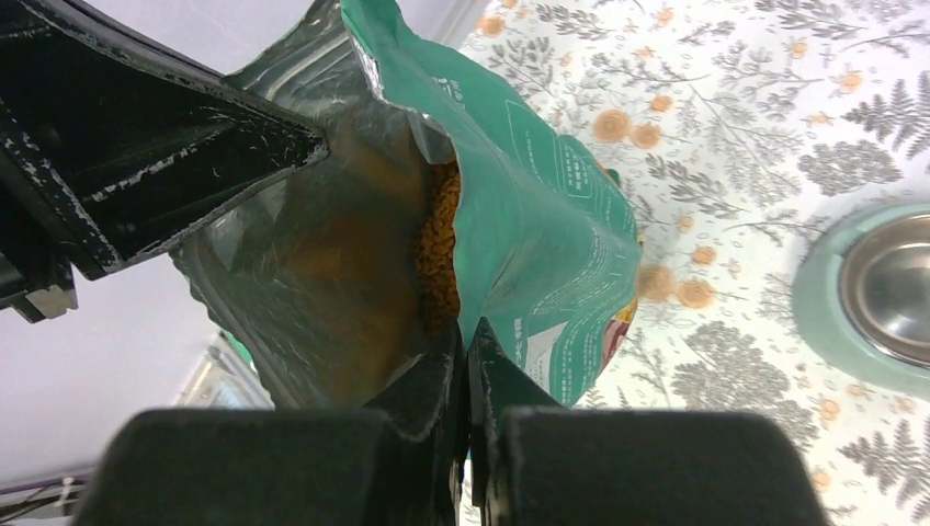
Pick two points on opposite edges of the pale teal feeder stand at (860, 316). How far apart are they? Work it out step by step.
Physical size ≈ 13.8 cm
Opposite edges: (860, 213), (860, 379)
Size in pixels = 379 − 213 = 166 px
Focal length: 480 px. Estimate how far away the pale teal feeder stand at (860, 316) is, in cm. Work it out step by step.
Depth = focal length × physical size ÷ size in pixels = 480 × 13.8 ÷ 166 = 39.9 cm
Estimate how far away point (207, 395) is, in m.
0.704
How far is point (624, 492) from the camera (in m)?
0.030
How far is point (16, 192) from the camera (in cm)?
11.6
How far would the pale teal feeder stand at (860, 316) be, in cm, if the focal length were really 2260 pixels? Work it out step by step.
Depth = focal length × physical size ÷ size in pixels = 2260 × 13.8 ÷ 166 = 187.9 cm
